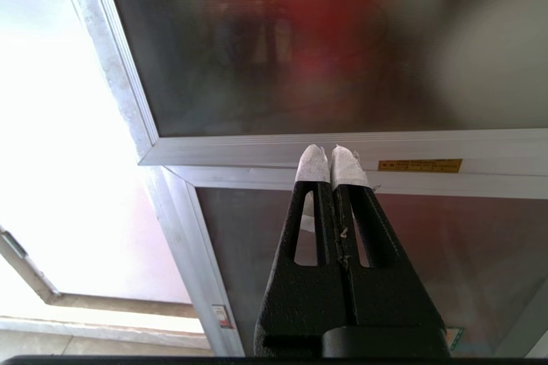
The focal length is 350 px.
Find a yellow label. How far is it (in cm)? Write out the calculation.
Pixel: (419, 165)
Edges: (377, 167), (460, 165)
Span in the image = √((460 − 377)² + (167 − 165)²) = 83 px
True span ≈ 8.8 cm
Distance = focal length × true span / span in the image = 350 × 8.8 / 83 = 37.1 cm
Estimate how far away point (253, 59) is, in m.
0.339
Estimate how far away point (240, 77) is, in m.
0.352
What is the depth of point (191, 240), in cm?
50.3
